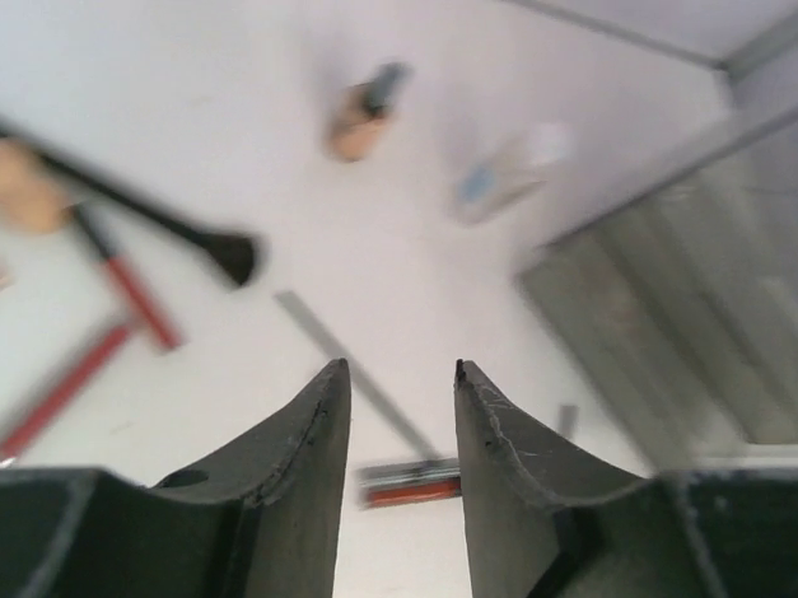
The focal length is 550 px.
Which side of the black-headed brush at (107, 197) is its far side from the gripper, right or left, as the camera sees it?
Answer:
left
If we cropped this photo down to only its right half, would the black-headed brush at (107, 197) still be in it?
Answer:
no
